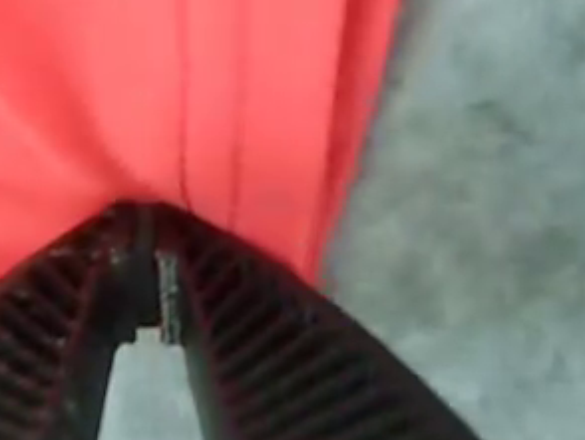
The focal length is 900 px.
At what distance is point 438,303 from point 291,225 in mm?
26

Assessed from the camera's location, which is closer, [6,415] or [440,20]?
[6,415]

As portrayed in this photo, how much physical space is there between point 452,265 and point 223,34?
47 mm

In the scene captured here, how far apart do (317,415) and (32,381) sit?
30 mm

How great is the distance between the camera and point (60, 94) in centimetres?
11.2

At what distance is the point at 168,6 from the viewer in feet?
0.35

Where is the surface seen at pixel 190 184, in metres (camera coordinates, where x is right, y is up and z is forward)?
(-0.014, 0.005, 0.119)

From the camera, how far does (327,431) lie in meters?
0.09

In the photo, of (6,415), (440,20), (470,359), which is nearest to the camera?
(6,415)

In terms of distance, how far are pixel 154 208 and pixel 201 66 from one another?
0.02 m

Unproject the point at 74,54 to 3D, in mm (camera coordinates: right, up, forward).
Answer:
(-27, 20, 110)

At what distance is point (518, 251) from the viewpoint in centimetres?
12.9

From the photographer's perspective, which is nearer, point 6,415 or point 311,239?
point 6,415

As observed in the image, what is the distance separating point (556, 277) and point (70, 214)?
6.8 cm

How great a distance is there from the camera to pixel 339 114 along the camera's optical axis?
4.56 inches

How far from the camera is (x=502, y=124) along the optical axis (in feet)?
0.39

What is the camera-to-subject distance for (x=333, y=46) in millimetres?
109

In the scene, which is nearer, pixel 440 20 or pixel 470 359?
pixel 440 20

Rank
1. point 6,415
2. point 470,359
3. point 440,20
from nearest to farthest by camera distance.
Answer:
point 6,415 → point 440,20 → point 470,359

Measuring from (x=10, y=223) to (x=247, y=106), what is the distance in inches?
1.43

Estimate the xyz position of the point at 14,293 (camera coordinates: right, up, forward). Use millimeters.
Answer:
(-32, -9, 105)

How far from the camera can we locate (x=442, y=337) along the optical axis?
136 mm

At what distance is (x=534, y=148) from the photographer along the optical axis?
122 mm
